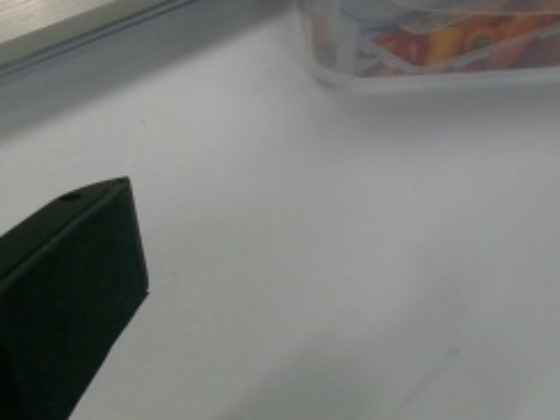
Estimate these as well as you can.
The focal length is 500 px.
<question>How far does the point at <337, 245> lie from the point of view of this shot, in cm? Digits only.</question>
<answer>17.1</answer>
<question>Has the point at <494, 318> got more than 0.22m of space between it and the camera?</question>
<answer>no</answer>
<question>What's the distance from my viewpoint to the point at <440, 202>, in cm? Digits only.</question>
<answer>18.0</answer>
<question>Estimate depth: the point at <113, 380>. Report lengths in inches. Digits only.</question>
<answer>5.8</answer>
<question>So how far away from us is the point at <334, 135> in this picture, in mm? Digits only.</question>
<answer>204</answer>
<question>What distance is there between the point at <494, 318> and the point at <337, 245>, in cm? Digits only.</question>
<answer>5.7</answer>
